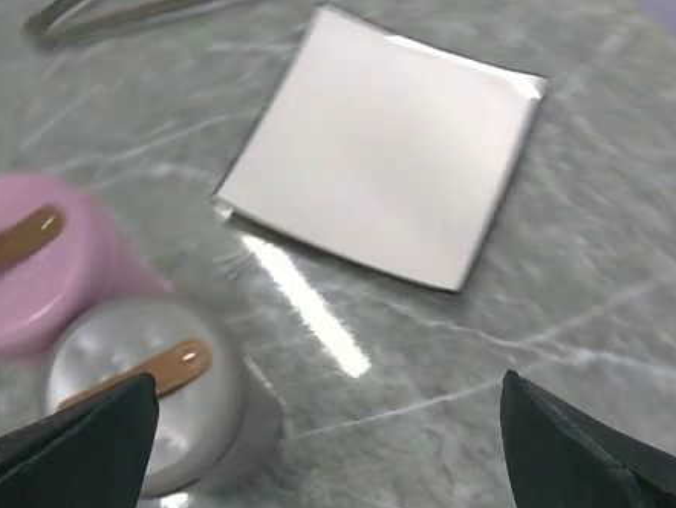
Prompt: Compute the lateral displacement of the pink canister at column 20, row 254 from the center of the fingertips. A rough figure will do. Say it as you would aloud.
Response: Left seventeen centimetres

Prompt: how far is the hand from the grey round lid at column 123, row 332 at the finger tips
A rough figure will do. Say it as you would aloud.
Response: Twenty centimetres

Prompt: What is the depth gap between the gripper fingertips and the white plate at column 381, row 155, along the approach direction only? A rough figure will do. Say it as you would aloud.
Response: Thirty-four centimetres

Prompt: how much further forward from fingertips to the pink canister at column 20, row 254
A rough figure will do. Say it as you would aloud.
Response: Fifteen centimetres

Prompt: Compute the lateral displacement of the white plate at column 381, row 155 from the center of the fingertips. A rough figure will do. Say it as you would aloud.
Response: Right three centimetres

